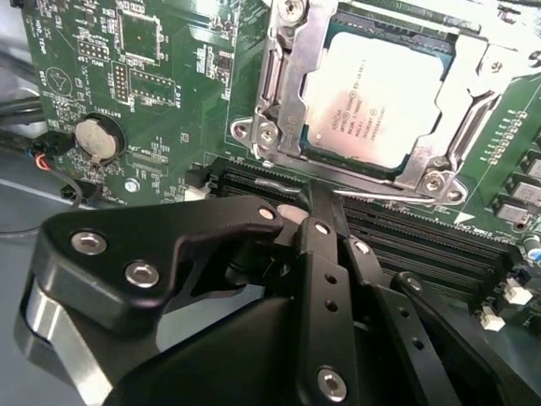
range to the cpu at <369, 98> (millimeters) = 133
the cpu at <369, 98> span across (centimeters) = 4.9
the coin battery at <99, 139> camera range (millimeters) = 169
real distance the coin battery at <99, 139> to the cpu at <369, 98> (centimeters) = 12.2
